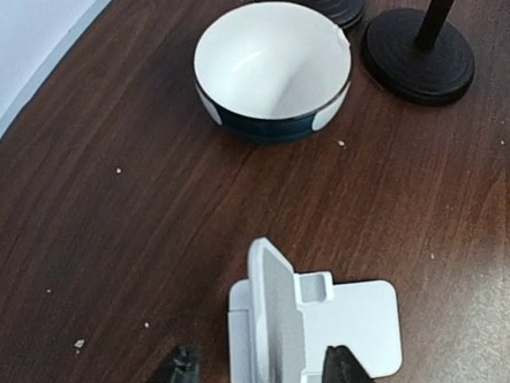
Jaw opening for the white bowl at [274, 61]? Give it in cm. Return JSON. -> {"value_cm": 10.7}
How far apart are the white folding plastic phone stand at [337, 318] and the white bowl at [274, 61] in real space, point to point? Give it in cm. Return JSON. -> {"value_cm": 20.2}
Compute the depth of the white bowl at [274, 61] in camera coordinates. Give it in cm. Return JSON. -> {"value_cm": 30.9}
